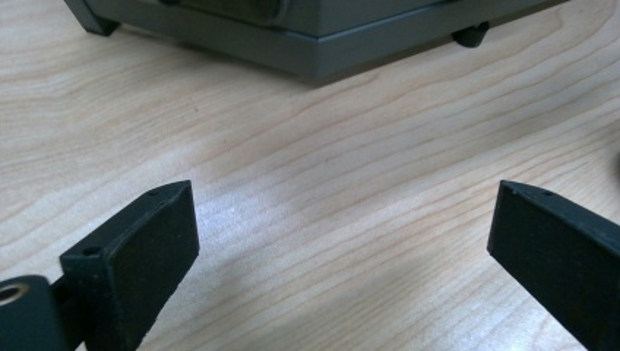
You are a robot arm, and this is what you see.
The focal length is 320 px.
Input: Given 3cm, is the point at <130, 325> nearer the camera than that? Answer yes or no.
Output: No
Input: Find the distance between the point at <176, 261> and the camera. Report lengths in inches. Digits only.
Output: 3.3
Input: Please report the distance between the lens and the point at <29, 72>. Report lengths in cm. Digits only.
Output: 18.5
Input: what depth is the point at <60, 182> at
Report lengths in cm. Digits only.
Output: 15.7
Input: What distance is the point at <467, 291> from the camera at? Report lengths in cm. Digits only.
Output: 15.1
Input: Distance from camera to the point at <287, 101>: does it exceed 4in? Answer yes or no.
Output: Yes
